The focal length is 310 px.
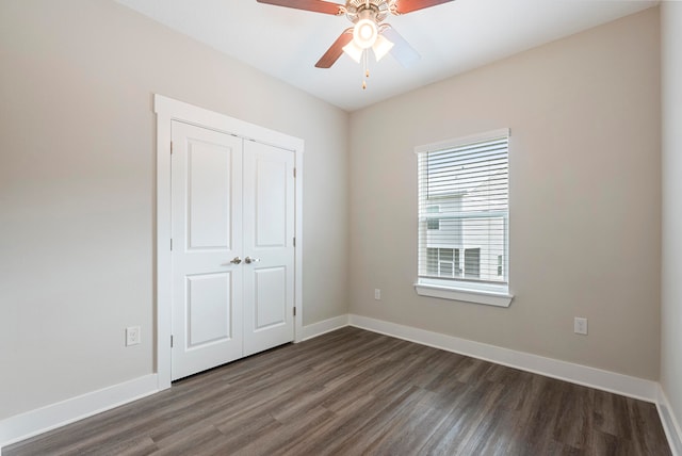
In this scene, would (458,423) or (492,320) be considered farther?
(492,320)

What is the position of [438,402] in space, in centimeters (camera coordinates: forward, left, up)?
(220, -68, -122)

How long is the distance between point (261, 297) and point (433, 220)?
1.96 metres

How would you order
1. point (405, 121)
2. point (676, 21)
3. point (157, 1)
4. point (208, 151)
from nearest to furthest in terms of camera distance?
1. point (676, 21)
2. point (157, 1)
3. point (208, 151)
4. point (405, 121)

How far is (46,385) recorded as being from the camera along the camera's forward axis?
1.90 meters

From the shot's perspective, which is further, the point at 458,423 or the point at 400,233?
the point at 400,233

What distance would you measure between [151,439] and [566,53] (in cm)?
397

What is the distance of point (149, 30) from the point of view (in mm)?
2338

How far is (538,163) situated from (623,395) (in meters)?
1.83

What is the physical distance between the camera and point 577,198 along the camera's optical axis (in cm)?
248

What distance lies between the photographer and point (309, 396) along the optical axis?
2.27 m

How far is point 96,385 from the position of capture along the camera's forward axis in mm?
2078

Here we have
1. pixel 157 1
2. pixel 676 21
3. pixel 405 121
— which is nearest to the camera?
pixel 676 21

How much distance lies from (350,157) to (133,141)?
247 cm

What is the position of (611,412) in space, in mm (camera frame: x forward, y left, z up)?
(2049, -1760, -1204)

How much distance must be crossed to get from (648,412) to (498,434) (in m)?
1.09

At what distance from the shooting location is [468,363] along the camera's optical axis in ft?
9.33

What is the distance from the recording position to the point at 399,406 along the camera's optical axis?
2.15 m

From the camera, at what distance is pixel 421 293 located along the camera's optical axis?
3395 millimetres

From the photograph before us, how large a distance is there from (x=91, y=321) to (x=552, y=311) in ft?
11.2

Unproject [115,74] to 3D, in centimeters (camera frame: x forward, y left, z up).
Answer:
(217, 156, 106)

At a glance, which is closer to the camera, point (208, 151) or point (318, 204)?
point (208, 151)

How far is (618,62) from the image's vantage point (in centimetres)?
232
